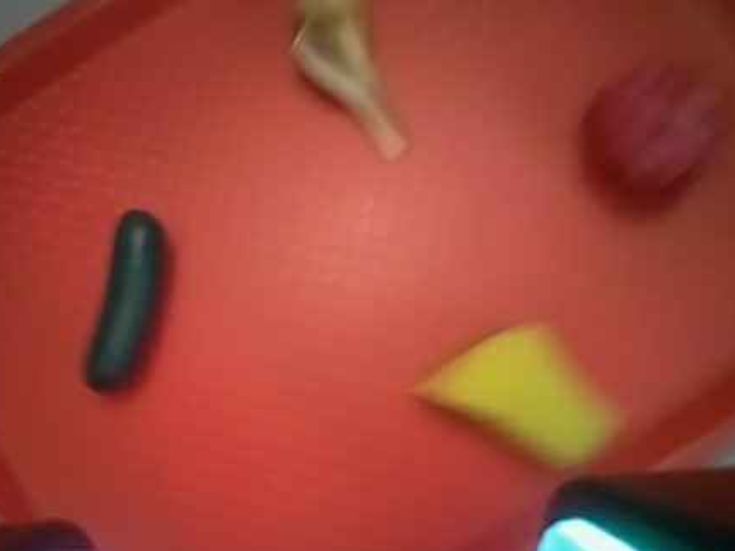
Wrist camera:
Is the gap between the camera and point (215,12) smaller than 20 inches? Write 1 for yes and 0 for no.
1

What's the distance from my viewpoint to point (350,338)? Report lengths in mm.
Its depth is about 237 millimeters.

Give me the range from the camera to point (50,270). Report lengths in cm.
I'd say 24.3 centimeters.

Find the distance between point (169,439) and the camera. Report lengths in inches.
The depth is 9.0 inches.

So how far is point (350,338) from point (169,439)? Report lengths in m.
They're about 0.089 meters apart.

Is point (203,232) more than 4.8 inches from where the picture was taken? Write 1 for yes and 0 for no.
1

